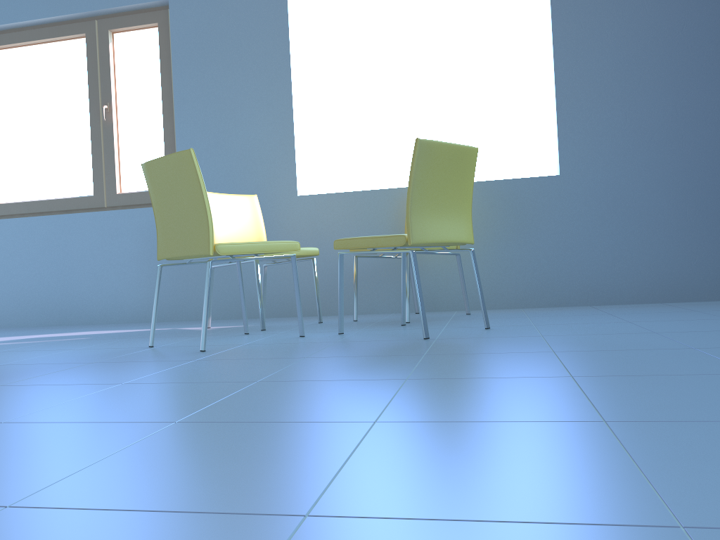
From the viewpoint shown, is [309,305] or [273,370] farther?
[309,305]

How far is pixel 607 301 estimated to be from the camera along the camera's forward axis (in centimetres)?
332

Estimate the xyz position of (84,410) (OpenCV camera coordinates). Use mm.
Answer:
(-541, 277, 1226)

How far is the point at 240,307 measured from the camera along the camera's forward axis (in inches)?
147

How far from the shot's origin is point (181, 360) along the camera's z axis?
194cm

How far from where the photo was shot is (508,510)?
0.62m

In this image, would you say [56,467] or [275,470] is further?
[56,467]

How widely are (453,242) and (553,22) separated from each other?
1.76 m

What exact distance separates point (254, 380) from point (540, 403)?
2.29ft

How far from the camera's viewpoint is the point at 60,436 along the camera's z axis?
102cm

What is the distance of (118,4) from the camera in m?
3.89

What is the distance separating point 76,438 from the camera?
1009 millimetres

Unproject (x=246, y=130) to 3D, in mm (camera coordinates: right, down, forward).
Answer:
(-678, -834, 3725)

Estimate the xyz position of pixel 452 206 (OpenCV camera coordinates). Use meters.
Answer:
(0.34, -0.24, 2.32)

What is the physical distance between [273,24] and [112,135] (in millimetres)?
1255

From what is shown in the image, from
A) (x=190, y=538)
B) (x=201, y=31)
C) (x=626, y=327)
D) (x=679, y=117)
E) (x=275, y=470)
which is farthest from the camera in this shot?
(x=201, y=31)

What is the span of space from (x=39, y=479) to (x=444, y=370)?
92cm

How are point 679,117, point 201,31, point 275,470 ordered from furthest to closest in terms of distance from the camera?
point 201,31 > point 679,117 > point 275,470

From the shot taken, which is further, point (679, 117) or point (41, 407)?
point (679, 117)

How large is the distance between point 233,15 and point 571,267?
2454mm

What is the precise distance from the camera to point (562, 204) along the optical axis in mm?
3358

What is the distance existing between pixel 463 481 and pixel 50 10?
4.33 meters

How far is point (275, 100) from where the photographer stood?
369 cm
